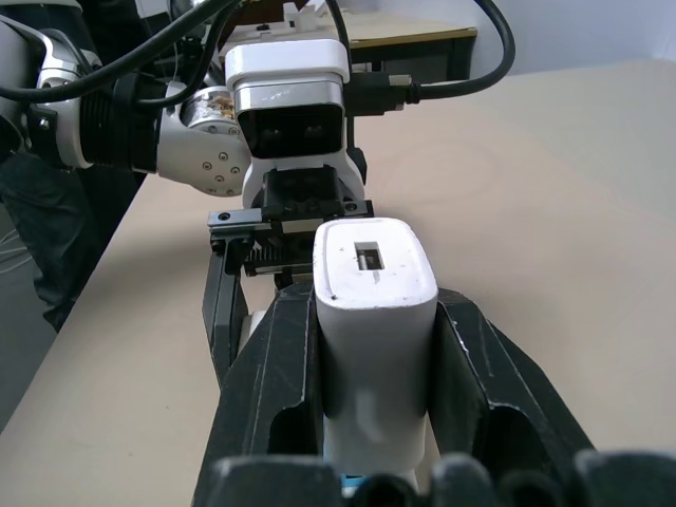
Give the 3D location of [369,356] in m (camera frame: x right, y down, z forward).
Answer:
(0.006, 0.018, 0.074)

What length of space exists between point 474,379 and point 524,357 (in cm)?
1.1

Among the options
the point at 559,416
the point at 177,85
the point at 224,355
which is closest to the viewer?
the point at 559,416

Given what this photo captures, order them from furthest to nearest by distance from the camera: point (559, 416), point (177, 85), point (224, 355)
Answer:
point (177, 85) → point (224, 355) → point (559, 416)

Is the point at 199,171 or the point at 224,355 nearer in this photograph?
the point at 224,355

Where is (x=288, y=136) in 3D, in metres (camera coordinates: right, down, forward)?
(-0.018, -0.048, 0.171)

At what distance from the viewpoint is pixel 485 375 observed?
6.3cm

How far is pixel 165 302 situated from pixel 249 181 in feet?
0.333

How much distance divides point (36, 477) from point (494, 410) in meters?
0.184

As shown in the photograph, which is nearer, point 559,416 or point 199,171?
point 559,416

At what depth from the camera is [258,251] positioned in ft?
0.612

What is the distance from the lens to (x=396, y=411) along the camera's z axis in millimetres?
81

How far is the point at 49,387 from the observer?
20.1 centimetres

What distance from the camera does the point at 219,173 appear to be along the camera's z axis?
0.254 meters

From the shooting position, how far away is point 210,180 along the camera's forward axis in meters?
0.258

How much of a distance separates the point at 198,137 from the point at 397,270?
197 mm

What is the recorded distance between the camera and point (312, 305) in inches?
3.15

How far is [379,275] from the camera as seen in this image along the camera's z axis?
7.8 centimetres

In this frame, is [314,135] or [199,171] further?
[199,171]

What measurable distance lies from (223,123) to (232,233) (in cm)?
9.7

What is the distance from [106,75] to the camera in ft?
0.478

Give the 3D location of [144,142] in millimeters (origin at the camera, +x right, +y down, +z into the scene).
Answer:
(-107, -63, 235)

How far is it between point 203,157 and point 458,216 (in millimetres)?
185
